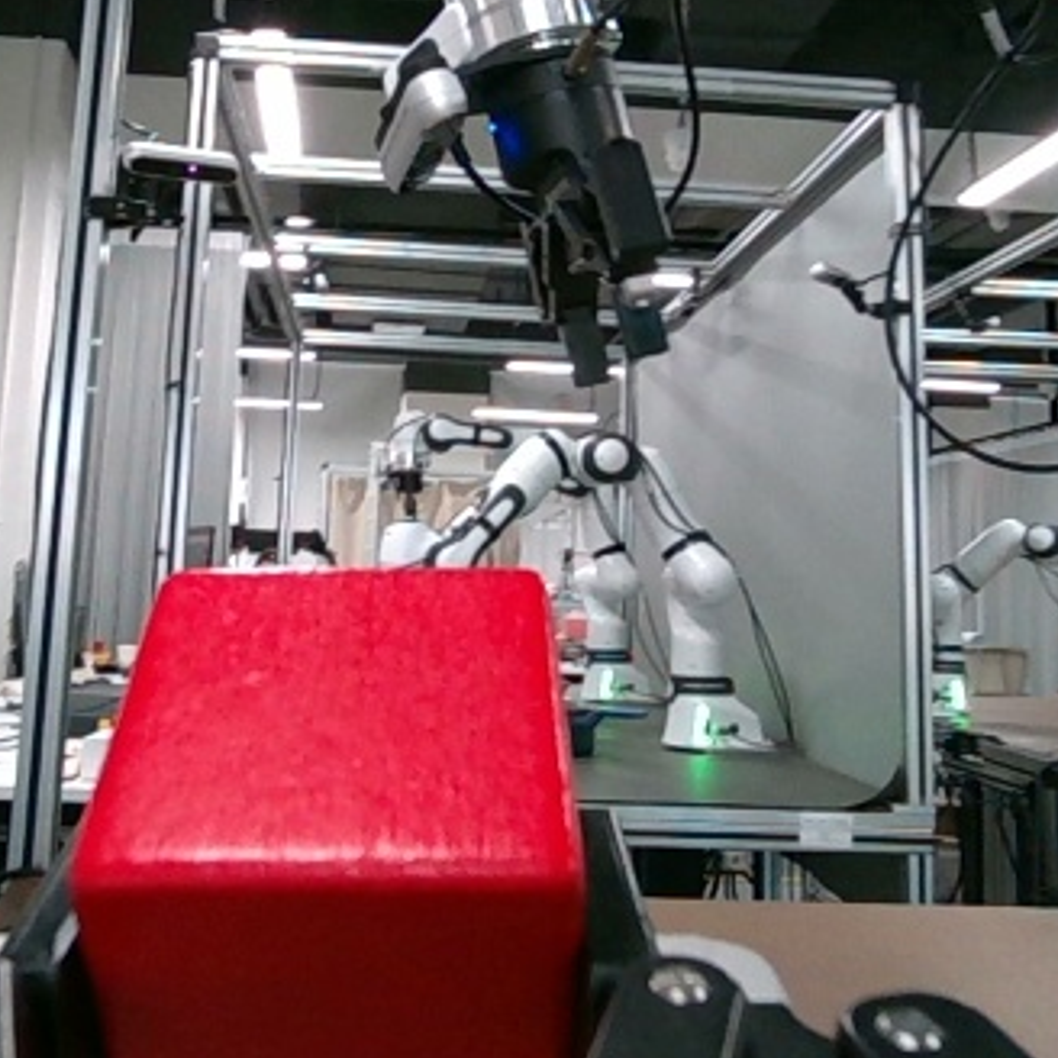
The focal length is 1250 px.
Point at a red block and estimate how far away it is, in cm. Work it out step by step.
Location: (327, 862)
Opposite edges: (72, 866), (582, 866)
Apparent span = 582 - 72 = 510 px
Real span ≈ 4.8 cm
Depth = focal length * real span / apparent span = 1250 * 4.8 / 510 = 11.8 cm
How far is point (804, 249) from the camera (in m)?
2.830
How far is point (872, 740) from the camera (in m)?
2.189
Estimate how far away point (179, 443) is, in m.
2.122
